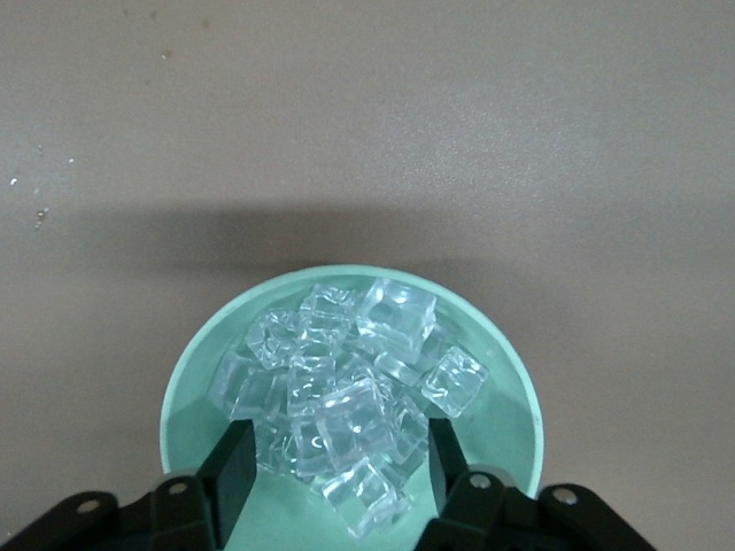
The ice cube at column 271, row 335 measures 2.0 cm across.
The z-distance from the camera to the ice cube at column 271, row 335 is 17.8 cm.
